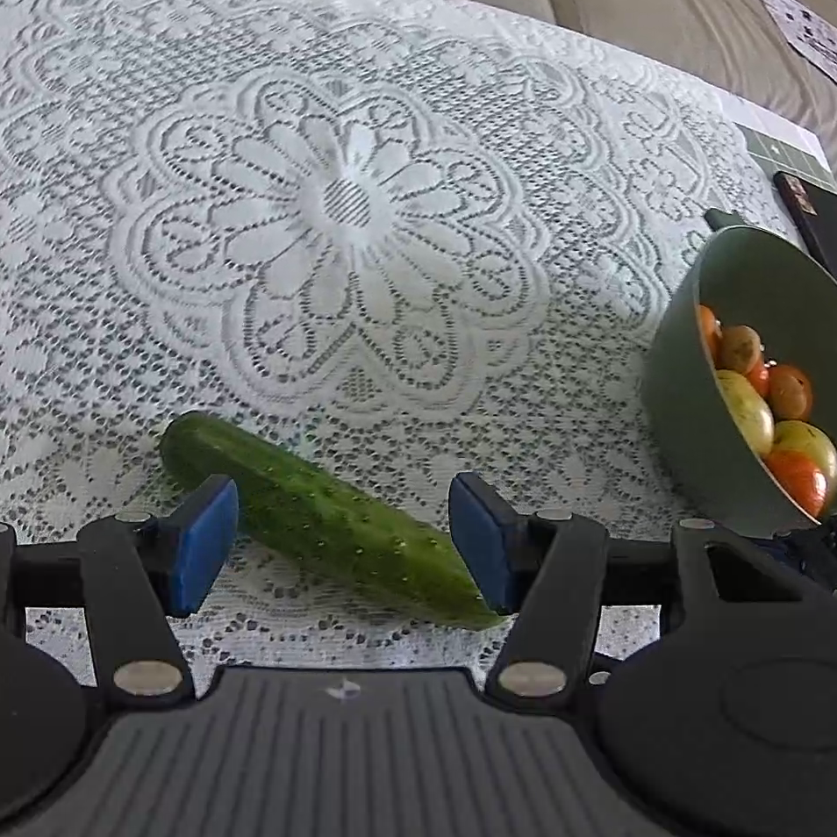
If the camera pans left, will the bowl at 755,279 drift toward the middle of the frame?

no

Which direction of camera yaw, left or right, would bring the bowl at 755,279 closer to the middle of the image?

right

